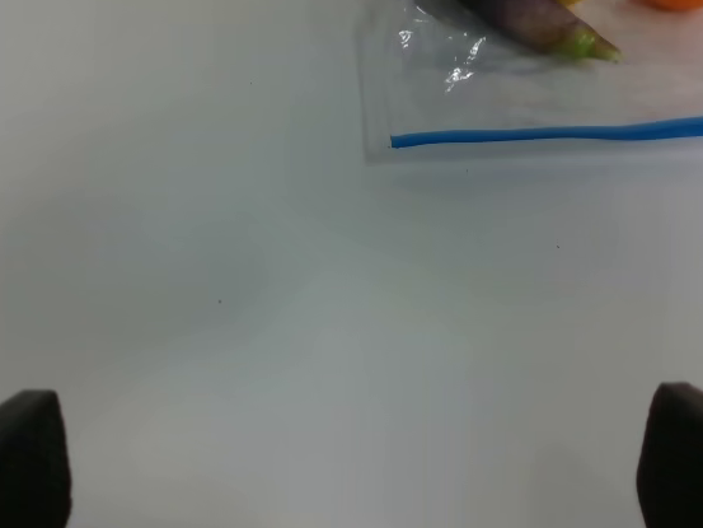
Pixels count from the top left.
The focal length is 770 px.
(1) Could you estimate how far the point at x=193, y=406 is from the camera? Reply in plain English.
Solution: The point at x=193, y=406 sits 0.397 meters from the camera.
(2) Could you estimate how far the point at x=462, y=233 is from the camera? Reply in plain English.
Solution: The point at x=462, y=233 sits 0.466 meters from the camera.
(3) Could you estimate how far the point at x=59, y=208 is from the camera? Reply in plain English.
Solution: The point at x=59, y=208 sits 0.465 meters from the camera.
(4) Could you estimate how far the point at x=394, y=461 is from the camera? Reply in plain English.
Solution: The point at x=394, y=461 sits 0.381 meters from the camera.
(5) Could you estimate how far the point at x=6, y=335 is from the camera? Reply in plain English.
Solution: The point at x=6, y=335 sits 0.419 meters from the camera.
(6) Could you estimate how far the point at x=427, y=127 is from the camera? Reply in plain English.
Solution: The point at x=427, y=127 sits 0.510 meters from the camera.
